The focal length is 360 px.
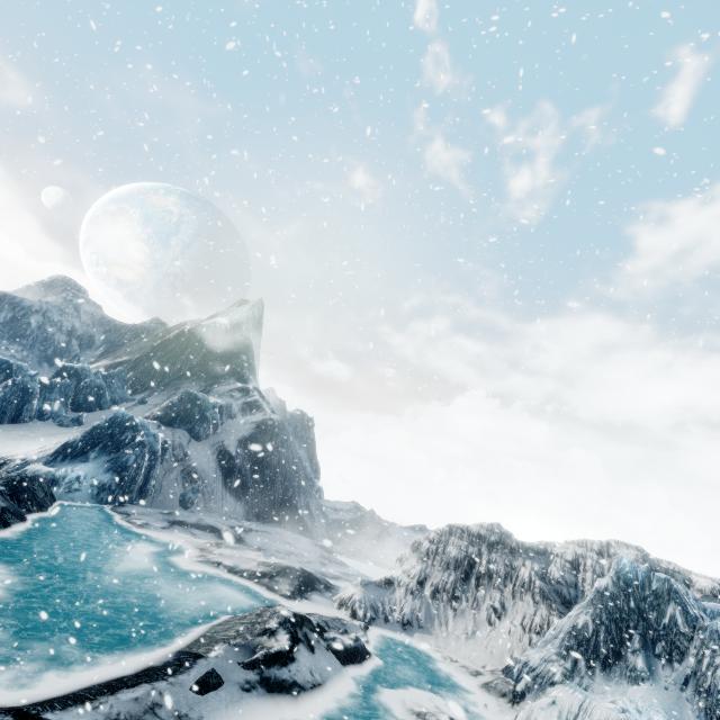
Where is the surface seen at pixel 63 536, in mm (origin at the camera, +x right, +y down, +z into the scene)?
(-12840, 7626, 15594)

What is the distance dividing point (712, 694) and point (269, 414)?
4031cm

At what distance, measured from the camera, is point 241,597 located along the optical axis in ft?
46.6

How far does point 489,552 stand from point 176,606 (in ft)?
46.9

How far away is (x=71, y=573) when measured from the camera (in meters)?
12.0

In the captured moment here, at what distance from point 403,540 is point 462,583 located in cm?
3032

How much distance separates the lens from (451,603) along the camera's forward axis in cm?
1634

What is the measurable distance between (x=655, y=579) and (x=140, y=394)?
163 feet

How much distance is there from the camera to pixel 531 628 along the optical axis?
1489 centimetres

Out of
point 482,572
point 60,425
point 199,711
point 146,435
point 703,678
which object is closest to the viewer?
point 199,711

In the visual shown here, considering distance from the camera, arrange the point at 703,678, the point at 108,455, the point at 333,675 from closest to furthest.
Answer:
1. the point at 333,675
2. the point at 703,678
3. the point at 108,455

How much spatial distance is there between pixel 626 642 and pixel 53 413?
44.0m

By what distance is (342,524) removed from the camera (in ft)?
150

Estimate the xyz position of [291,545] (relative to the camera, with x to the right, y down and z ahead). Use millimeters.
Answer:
(-5043, 13711, 26672)

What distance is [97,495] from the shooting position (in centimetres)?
2284

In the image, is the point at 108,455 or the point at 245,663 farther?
the point at 108,455

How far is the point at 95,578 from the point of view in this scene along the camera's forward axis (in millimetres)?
12133

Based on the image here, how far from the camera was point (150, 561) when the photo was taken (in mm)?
15305

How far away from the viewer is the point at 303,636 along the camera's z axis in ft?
33.3

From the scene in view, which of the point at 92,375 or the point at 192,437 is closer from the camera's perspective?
the point at 192,437

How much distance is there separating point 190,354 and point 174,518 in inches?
1348

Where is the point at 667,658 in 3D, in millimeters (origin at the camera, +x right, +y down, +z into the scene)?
(10189, 9891, 11922)

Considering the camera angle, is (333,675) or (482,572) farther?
(482,572)
